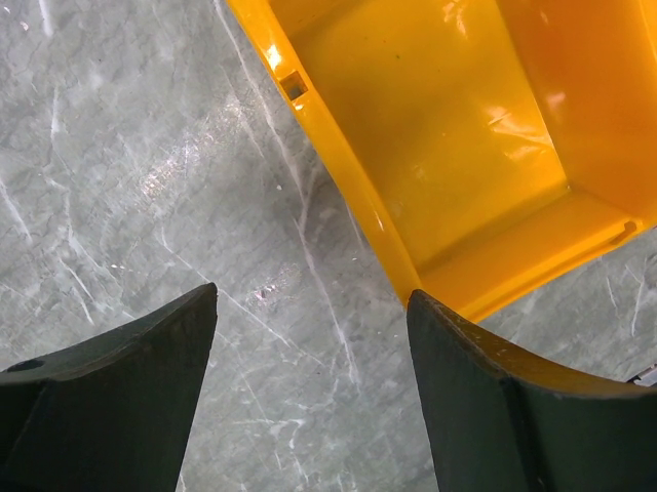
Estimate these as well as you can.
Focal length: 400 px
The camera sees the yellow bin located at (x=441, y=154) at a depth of 21.2 centimeters.
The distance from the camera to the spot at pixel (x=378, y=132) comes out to 20.6 centimeters.
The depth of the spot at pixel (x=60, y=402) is 6.3 centimeters.
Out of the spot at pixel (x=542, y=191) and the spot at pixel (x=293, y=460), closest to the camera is the spot at pixel (x=542, y=191).
